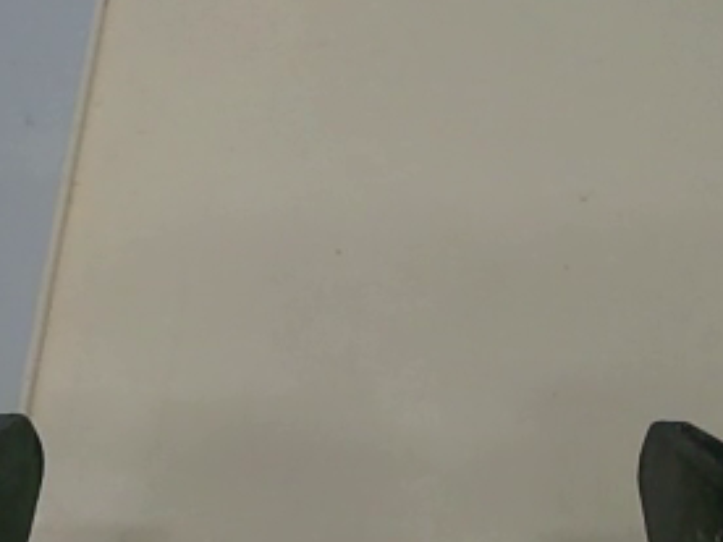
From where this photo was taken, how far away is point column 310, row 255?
204 millimetres.
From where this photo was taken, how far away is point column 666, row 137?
215 millimetres.
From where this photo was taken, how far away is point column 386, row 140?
215 millimetres.
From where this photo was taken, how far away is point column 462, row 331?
198 millimetres.
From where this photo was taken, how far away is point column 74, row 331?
195 millimetres.
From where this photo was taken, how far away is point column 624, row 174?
212 millimetres.
